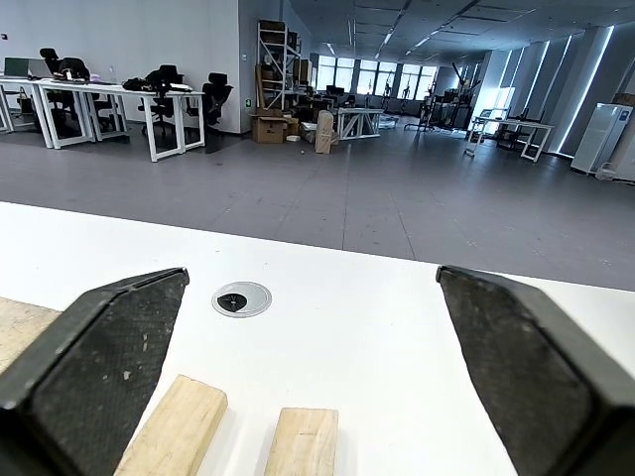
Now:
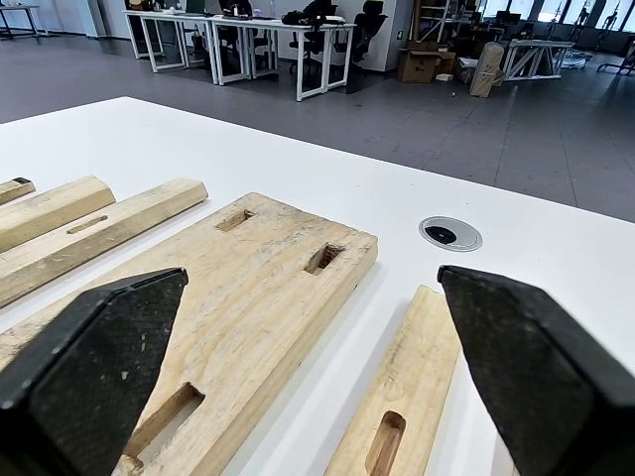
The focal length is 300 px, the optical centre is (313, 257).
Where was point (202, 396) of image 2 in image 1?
out of view
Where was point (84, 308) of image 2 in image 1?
on the gripper
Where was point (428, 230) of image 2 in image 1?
[220, 299]
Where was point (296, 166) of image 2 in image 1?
[88, 249]
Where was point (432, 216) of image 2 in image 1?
[228, 284]
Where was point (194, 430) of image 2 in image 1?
out of view
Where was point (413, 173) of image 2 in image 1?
[221, 240]
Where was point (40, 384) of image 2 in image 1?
on the gripper
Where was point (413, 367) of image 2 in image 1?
out of view
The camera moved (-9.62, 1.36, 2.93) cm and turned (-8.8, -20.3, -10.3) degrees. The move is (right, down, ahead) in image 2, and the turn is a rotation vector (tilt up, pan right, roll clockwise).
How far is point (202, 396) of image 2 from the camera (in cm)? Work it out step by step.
Same point in image 1: out of view, so can't triangulate
Depth ≈ 14.3 cm
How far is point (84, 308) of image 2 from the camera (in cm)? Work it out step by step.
Same point in image 1: it moves with the camera, so can't triangulate
Depth ≈ 6.3 cm
